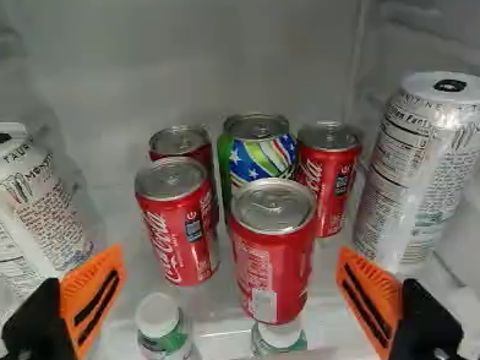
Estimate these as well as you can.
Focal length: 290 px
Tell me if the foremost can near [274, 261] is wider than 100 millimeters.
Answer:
no
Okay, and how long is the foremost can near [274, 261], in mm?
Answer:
112 millimeters
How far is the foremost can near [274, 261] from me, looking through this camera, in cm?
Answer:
18.1 centimeters
